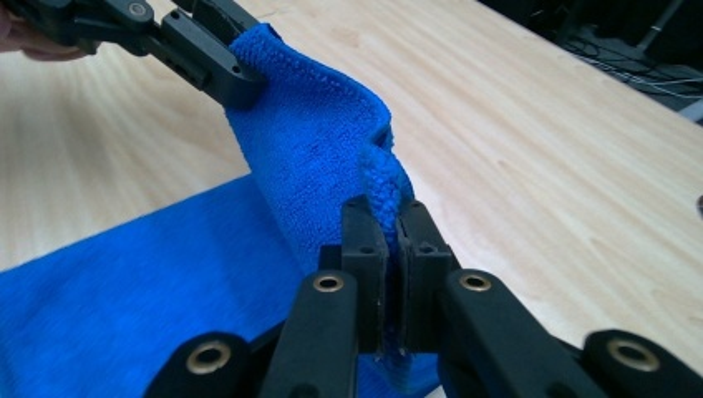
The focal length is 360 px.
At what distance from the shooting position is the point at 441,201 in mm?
230

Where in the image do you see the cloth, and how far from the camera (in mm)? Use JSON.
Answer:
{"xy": [307, 158], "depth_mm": 120}

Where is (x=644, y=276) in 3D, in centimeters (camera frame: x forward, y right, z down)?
(20.7, 17.0, 4.5)

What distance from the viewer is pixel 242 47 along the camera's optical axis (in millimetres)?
138

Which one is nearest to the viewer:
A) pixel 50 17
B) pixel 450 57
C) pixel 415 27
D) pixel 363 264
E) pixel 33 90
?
pixel 363 264

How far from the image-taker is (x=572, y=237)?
0.220 m

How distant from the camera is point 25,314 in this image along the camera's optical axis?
6.52 inches

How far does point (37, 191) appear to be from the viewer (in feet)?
0.697

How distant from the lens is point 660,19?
1.639m

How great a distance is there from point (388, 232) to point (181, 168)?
187 mm

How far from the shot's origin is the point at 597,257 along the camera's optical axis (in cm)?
21.2

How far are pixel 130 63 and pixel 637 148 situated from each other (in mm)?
411

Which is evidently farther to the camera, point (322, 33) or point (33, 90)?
point (322, 33)

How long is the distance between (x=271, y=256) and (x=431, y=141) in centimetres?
14.4

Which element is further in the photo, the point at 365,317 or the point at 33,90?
the point at 33,90

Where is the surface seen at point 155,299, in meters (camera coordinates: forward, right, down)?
(0.175, -0.095, 0.049)

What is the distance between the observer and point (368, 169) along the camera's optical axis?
9.8cm

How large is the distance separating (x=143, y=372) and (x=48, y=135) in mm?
188
